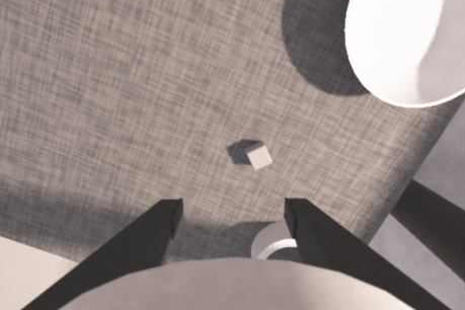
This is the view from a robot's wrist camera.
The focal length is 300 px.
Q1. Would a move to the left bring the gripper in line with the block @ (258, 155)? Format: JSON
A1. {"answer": false}

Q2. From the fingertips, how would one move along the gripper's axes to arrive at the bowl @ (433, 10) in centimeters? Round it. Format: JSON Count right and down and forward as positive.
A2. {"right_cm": 22, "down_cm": -12, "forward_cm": 26}

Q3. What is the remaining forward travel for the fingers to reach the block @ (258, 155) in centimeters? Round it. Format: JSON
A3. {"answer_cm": 25}

